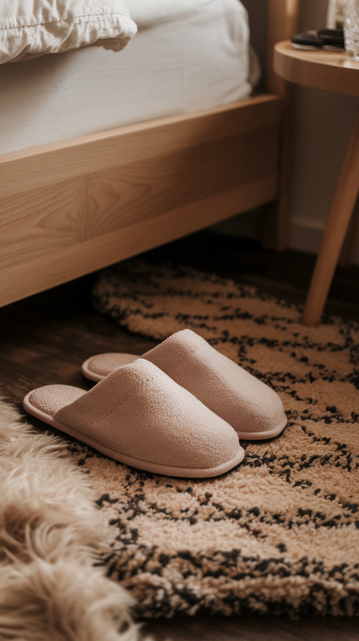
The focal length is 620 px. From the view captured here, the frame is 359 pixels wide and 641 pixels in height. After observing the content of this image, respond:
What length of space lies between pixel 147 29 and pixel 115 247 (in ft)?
1.24

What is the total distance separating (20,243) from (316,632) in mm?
609

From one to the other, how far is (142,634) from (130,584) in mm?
42

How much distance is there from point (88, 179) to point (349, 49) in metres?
0.45

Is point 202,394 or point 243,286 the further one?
point 243,286

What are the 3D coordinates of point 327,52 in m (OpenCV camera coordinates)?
(0.25, -0.45, 1.03)

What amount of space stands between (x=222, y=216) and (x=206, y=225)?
2.1 inches

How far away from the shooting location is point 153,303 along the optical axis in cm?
115

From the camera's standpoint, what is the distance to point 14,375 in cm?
92

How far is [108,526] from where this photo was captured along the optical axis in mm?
628

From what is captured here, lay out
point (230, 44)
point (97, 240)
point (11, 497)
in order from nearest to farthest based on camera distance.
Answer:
point (11, 497) < point (97, 240) < point (230, 44)

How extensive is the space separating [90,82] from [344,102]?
2.04ft

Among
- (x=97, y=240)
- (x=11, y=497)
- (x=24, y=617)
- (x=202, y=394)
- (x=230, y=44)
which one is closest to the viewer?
(x=24, y=617)

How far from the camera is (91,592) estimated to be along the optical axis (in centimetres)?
53

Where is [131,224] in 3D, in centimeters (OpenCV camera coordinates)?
(-8, -16, 106)

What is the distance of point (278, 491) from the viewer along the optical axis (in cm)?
69

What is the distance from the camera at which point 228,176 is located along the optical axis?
125 centimetres

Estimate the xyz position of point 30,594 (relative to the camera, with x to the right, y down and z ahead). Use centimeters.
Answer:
(-13, 24, 54)

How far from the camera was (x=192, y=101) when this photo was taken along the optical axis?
1.17 metres

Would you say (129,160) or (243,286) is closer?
(129,160)

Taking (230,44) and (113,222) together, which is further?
(230,44)

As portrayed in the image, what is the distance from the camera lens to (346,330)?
1069 mm

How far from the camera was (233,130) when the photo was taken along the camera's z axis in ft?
4.03
